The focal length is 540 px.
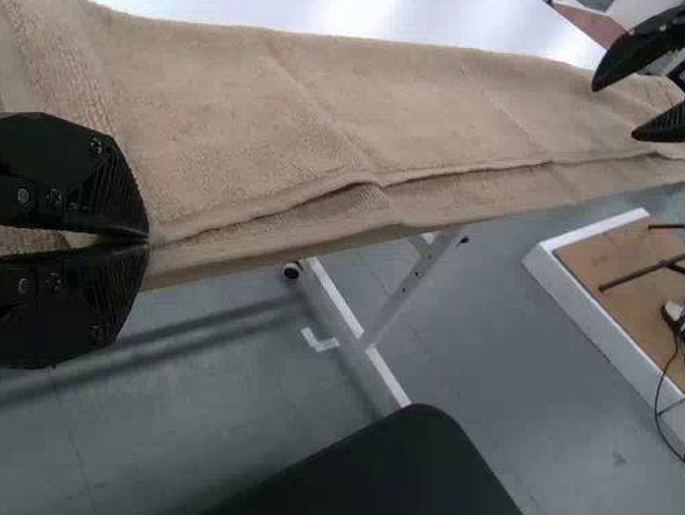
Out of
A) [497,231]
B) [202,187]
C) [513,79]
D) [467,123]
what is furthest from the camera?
[497,231]

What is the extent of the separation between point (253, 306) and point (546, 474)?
79.2cm

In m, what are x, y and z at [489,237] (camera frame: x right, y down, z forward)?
(0.506, -0.072, 1.868)

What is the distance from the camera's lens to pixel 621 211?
2.46 m

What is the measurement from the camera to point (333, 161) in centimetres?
28.0

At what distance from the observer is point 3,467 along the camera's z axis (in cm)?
84.1

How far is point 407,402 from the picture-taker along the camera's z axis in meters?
1.18

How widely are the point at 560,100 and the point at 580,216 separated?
6.221ft

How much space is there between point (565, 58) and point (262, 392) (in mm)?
820

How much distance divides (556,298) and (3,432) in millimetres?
1549

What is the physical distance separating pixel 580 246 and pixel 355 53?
5.573 feet

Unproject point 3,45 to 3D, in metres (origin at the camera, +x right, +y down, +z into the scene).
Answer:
(-0.126, -0.079, 0.192)

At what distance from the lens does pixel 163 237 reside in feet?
0.68

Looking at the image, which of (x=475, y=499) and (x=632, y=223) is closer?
(x=475, y=499)

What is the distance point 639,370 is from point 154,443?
1380mm

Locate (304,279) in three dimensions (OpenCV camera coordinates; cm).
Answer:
(-9.5, 5.4, 135.7)

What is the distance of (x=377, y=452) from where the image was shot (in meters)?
0.75

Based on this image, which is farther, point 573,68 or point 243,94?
point 573,68

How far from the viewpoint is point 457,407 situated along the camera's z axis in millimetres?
1302

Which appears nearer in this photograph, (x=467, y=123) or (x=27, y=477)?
(x=467, y=123)

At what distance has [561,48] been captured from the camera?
0.72m

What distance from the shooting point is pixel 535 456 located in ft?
4.28

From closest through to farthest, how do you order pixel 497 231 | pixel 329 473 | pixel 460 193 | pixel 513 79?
1. pixel 460 193
2. pixel 513 79
3. pixel 329 473
4. pixel 497 231
